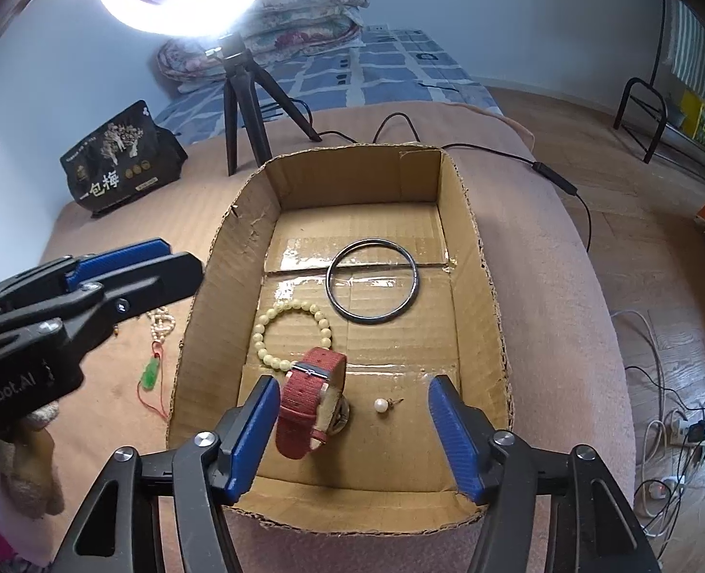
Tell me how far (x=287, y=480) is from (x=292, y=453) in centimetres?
4.9

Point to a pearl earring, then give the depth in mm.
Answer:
(382,406), 174 mm

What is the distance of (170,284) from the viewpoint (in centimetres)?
9.7

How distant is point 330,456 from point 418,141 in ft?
1.166

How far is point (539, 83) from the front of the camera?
1.098 m

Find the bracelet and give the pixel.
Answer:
(259, 331)

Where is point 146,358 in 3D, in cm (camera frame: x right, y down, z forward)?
(-20.0, 6.6, 23.0)

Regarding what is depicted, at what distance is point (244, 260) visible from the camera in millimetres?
229

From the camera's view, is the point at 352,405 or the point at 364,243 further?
the point at 364,243

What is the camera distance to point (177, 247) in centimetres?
30.5

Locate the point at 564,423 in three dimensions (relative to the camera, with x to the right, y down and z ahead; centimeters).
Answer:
(15.3, 9.6, 15.5)

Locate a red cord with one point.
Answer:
(151, 372)

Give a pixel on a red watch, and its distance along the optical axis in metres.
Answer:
(312, 398), 0.130 metres

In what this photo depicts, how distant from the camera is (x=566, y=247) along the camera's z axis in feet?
0.781

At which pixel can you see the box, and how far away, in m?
(476, 273), 0.167 m

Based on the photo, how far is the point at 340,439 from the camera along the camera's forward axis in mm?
170

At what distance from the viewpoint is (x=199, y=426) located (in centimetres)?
15.0

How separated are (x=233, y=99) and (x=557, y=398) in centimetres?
42.7

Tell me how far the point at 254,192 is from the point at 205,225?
4.50 inches

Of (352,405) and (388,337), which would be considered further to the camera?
(388,337)

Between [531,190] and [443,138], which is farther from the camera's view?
[443,138]

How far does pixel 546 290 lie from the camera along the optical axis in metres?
0.215
